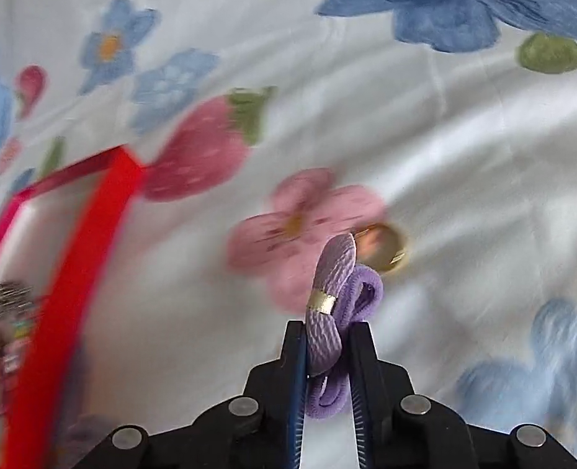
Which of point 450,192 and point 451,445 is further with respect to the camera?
point 450,192

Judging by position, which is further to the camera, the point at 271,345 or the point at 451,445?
the point at 271,345

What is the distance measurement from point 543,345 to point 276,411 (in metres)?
0.10

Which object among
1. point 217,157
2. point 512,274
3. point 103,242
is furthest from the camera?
point 217,157

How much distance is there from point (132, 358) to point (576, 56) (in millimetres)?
322

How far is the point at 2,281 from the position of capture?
0.30 metres

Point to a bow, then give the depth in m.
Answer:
(338,299), 0.126 m

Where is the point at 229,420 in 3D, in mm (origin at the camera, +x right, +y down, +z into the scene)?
(-13, 40, 76)

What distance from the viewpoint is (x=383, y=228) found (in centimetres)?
17.2

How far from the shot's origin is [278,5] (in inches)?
13.52

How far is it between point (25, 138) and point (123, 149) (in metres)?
0.42

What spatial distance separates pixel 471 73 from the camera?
0.656 ft

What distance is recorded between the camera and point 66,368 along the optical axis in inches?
7.21

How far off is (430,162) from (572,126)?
3.23 inches

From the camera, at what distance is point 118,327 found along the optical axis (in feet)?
0.64

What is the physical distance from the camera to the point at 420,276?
150mm

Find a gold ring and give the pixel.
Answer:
[384, 246]

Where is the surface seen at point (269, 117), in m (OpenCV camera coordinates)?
(-0.014, -0.081, 0.258)

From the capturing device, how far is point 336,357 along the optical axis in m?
0.12
